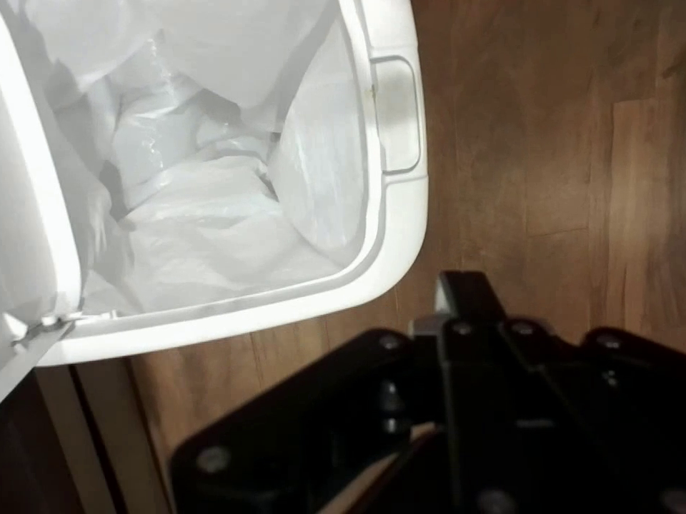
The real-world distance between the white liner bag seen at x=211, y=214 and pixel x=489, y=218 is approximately 33 inches.
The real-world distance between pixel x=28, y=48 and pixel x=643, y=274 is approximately 51 inches.
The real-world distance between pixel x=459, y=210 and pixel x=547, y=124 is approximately 10 inches.
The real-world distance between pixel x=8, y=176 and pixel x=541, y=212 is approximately 40 inches.
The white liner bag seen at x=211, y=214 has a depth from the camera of 16 inches.
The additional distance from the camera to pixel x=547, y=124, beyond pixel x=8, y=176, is 28 inches.
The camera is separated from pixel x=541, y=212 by 45 inches.
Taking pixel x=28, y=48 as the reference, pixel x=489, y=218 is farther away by 30 inches.
